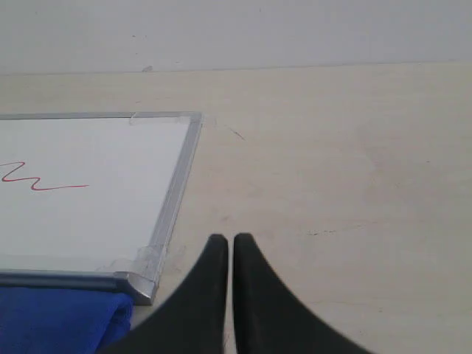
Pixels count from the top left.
Query: Give a pixel on a small dark scratch, and its distance along the optical axis in millimeters. If it isn't there, say "skip".
Result: (237, 133), 494 millimetres
